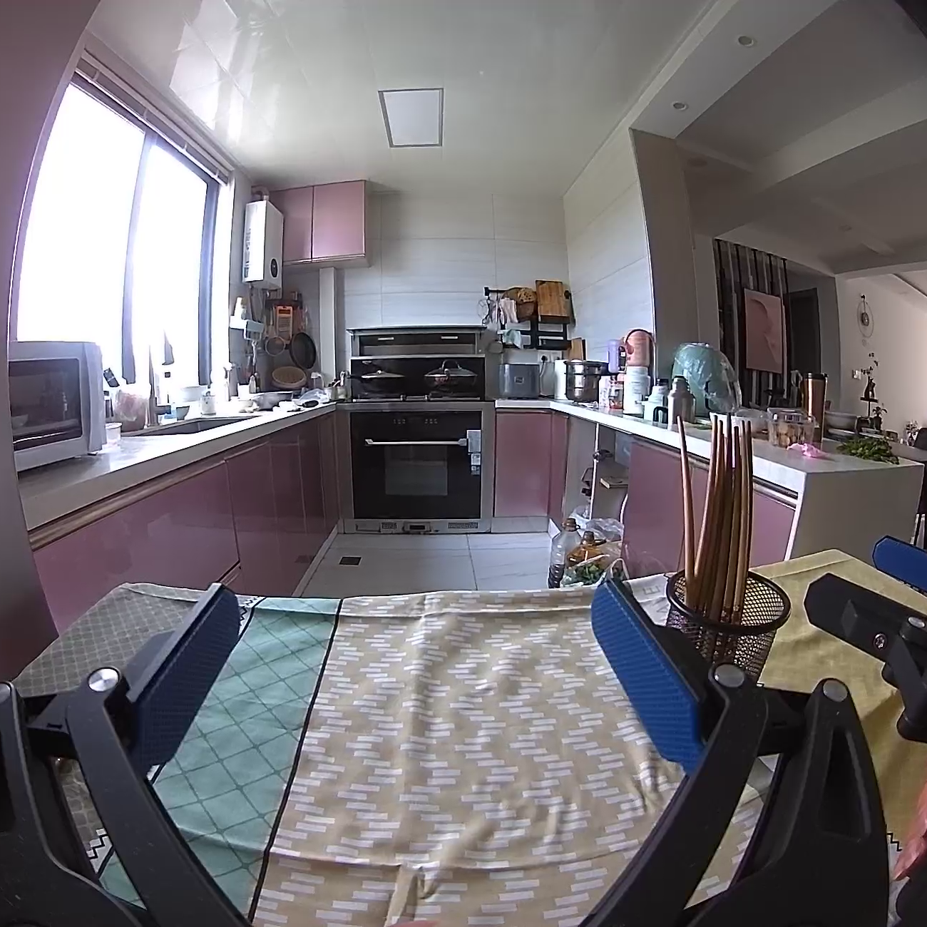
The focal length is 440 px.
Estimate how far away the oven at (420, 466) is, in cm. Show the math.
Actual span: about 82.1 cm
Edge pixels: (350, 466), (492, 466)
Span in pixels = 492 - 350 = 142 px
Distance from the camera = focal length * actual span / span in pixels = 440 * 82.1 / 142 = 254.4 cm
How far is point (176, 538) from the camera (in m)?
0.861
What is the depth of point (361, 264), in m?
2.782
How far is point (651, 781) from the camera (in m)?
0.179
